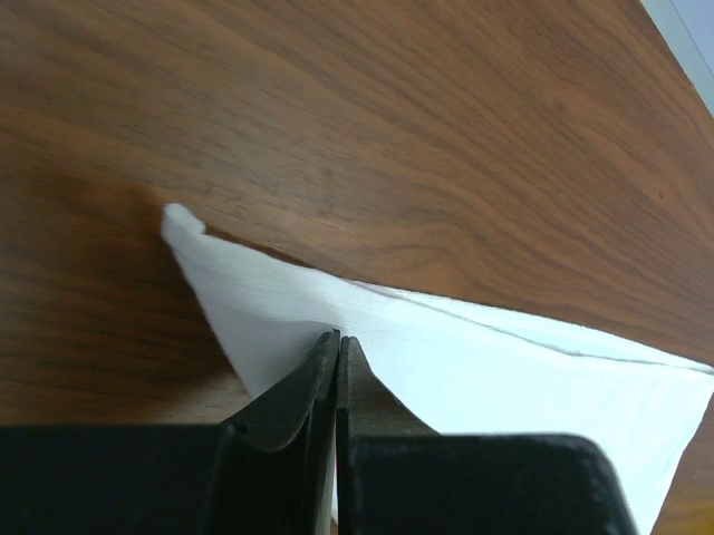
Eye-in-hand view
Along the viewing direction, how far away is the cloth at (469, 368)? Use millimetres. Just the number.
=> 202
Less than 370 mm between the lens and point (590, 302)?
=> Yes.
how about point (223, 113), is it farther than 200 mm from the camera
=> No.
